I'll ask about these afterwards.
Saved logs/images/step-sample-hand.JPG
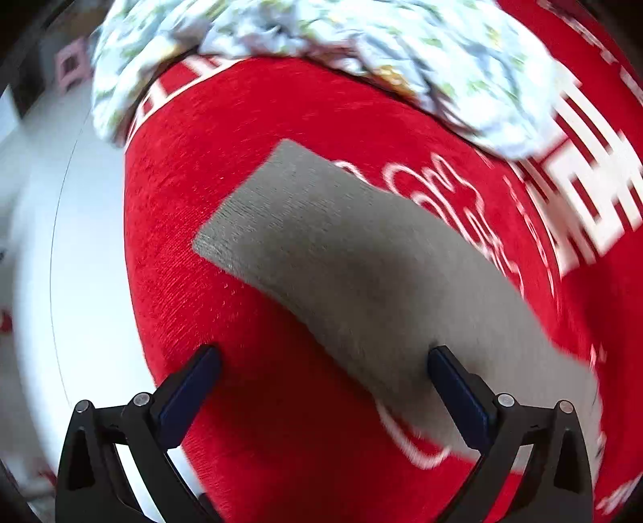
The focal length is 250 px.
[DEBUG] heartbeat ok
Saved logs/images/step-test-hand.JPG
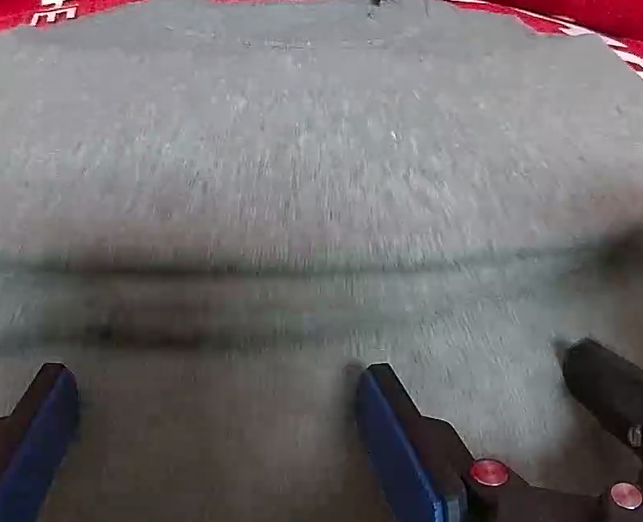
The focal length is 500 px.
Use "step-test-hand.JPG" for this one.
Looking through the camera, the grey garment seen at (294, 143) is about 17.5 centimetres away.
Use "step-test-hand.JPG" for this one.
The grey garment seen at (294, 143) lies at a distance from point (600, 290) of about 12.3 centimetres.
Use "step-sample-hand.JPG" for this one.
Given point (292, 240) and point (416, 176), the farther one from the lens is point (416, 176).
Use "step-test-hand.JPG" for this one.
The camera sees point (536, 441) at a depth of 12.4 centimetres.
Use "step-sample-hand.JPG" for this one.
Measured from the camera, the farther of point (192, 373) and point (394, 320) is point (394, 320).
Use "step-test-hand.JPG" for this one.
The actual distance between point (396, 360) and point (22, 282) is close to 10.4 centimetres.
